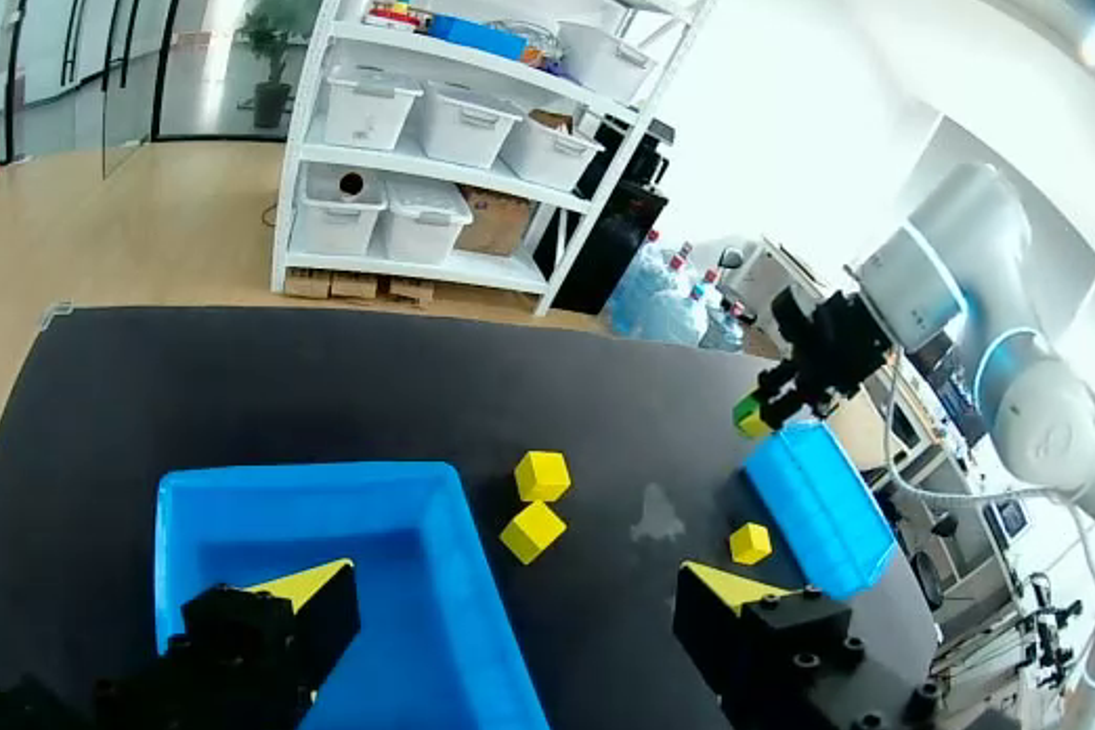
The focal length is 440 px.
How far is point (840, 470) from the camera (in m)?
0.499
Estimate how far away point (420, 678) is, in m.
0.225
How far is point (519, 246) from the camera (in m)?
1.909
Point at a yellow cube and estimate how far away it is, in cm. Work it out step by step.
Position in the image: (533, 525)
Opposite edges: (511, 551), (553, 510)
Apparent size = sqrt((553 - 511)**2 + (551 - 510)**2) = 59 px
True size ~ 4.2 cm
Depth = focal length * true size / apparent size = 440 * 4.2 / 59 = 31.3 cm
